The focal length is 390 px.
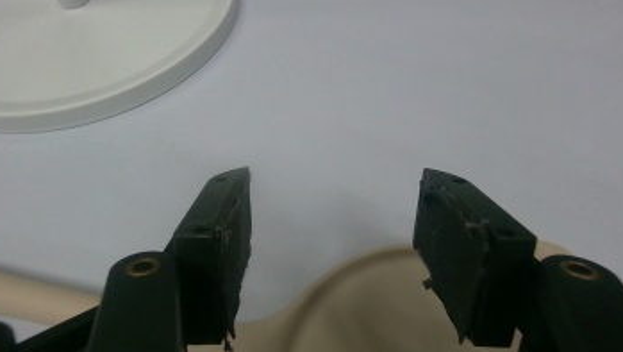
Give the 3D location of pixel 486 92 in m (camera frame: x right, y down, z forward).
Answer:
(0.095, -0.046, 0.216)

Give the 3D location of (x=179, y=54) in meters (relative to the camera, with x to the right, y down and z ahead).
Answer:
(-0.074, -0.068, 0.216)

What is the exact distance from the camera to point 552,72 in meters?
0.23

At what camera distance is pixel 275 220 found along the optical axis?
0.17 m

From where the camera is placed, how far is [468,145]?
19.4cm

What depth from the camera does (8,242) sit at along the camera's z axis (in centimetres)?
16.2

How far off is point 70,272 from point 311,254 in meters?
0.10

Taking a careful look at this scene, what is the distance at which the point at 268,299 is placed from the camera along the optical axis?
15.0 centimetres

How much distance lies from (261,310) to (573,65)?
0.22 metres

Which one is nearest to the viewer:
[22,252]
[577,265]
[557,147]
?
[577,265]

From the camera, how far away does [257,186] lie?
18.0 centimetres

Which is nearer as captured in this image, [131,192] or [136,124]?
[131,192]

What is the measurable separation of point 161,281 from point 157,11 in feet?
0.75

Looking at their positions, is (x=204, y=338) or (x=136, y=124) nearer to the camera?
(x=204, y=338)

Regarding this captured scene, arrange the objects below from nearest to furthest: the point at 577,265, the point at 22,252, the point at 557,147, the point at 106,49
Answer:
the point at 577,265
the point at 22,252
the point at 557,147
the point at 106,49

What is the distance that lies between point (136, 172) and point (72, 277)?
0.05 m

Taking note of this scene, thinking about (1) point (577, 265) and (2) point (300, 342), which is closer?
(1) point (577, 265)

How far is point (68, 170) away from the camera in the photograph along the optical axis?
0.18 metres

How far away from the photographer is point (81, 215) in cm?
17.0

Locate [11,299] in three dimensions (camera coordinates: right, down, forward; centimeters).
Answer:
(-10.7, 4.4, 13.3)

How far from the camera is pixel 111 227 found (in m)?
0.17

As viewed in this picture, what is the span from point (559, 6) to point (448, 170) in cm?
16.6

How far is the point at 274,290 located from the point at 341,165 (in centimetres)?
6.8
